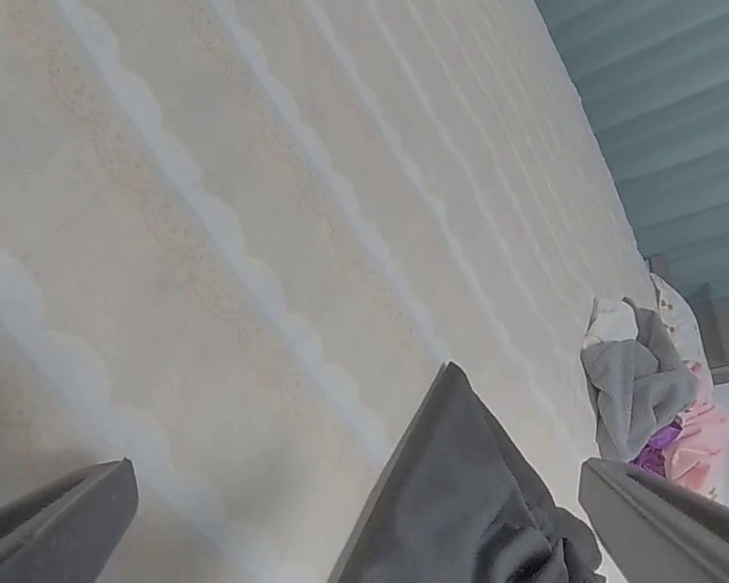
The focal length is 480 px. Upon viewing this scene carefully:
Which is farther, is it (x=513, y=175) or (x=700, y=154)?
(x=700, y=154)

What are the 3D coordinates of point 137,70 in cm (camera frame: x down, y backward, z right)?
(-8.2, -16.0, -8.6)

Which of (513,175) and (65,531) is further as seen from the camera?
(513,175)

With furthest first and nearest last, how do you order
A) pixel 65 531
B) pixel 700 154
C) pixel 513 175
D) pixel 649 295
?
1. pixel 700 154
2. pixel 649 295
3. pixel 513 175
4. pixel 65 531

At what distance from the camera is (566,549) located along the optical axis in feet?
1.136

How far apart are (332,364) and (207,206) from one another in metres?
0.086

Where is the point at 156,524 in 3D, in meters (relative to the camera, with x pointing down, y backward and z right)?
(0.073, -0.136, -0.063)

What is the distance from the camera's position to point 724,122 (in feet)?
4.085

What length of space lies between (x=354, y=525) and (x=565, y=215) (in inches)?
21.21

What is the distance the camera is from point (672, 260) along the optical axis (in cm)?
159.4

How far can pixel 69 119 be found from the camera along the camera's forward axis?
0.448 ft

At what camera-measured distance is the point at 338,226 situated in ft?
0.772

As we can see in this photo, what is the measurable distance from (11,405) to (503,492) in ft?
0.840

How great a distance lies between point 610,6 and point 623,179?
580 mm

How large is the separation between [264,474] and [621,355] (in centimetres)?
49.8

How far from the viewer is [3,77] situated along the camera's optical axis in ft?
0.391

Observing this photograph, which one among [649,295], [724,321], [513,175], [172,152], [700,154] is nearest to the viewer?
[172,152]

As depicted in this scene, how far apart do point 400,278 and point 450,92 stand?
21.4cm

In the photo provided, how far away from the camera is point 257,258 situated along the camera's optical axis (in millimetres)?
191

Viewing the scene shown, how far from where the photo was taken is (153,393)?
0.478ft

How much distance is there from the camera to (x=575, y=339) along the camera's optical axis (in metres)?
0.517

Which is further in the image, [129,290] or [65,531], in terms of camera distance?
[129,290]

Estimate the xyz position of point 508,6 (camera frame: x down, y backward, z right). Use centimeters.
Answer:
(-49.2, -73.6, 25.5)
